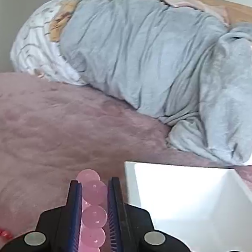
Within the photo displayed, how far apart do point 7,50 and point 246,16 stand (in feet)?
6.99

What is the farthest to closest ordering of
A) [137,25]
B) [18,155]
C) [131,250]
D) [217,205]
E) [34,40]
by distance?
1. [34,40]
2. [137,25]
3. [18,155]
4. [217,205]
5. [131,250]

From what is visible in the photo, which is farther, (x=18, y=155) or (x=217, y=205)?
(x=18, y=155)

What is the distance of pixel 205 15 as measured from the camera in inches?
35.60

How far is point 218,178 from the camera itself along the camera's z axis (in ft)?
1.34

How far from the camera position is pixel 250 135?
2.002ft

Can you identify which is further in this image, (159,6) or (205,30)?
(159,6)

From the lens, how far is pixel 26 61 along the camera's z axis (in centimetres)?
102.2

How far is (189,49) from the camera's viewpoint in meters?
0.84

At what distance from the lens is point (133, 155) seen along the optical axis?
630 mm

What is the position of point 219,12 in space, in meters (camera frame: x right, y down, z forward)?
(0.440, -0.512, 1.096)

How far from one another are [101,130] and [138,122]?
16.5 cm

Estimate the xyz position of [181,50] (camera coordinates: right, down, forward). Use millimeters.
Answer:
(189, -246, 848)

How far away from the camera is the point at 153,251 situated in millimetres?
76

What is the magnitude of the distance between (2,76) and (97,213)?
93.5 cm

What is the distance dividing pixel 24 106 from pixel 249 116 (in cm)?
62.8

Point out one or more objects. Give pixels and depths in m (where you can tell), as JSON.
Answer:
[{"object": "pink bead bracelet", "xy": [90, 238]}, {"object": "white box", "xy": [205, 220], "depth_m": 0.431}]

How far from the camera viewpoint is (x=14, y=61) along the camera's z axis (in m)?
1.05
